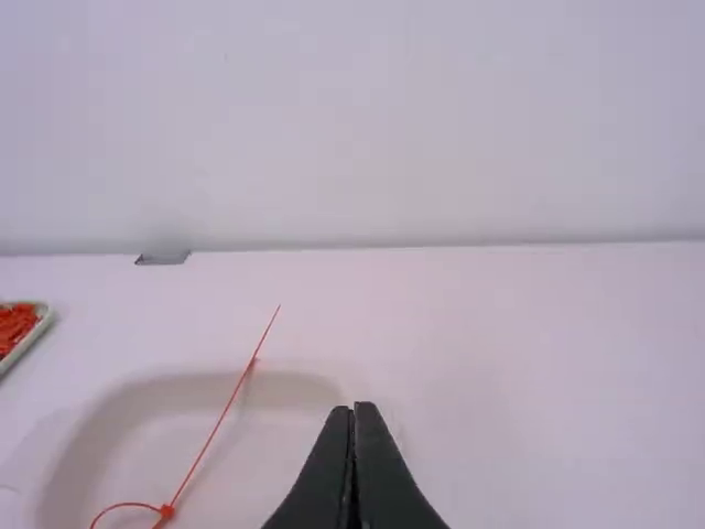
point (x=490, y=433) or point (x=289, y=32) nearer to camera
point (x=490, y=433)
How much further from the lens than point (x=622, y=381) is point (x=61, y=319), in centimetres?
8.7 centimeters
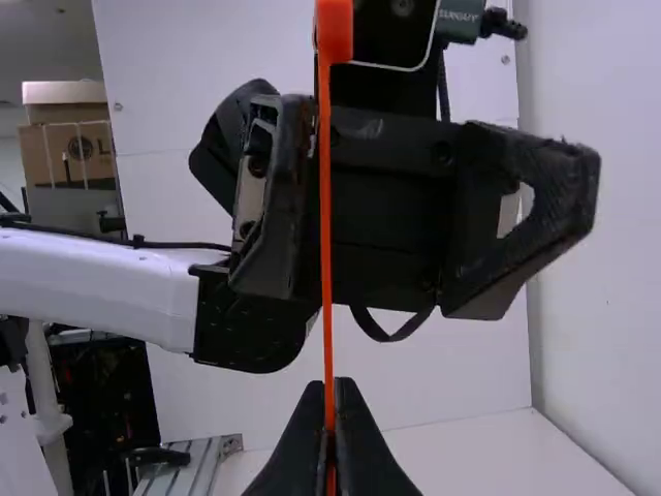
point (x=66, y=42) or point (x=573, y=33) nearer to camera
point (x=573, y=33)
